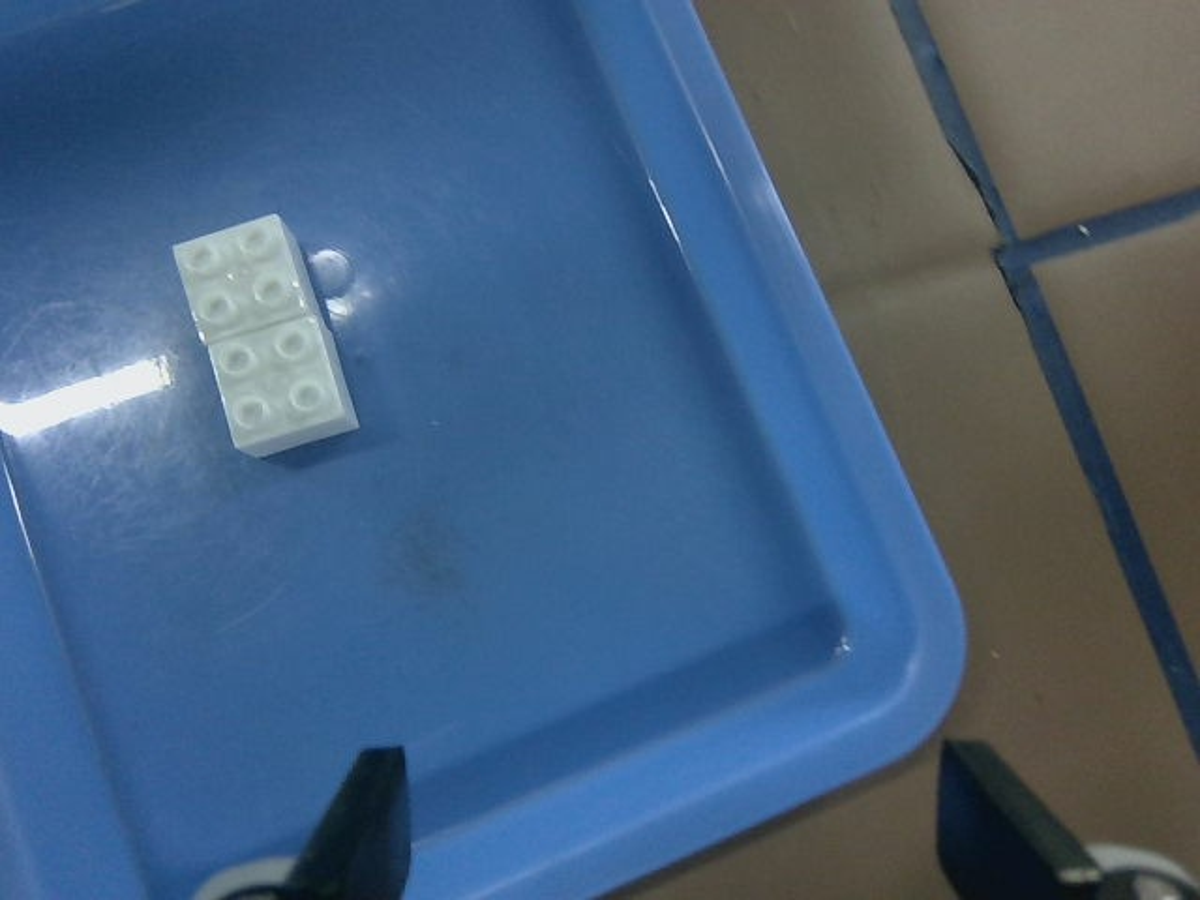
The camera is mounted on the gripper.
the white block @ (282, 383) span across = 0.033 m
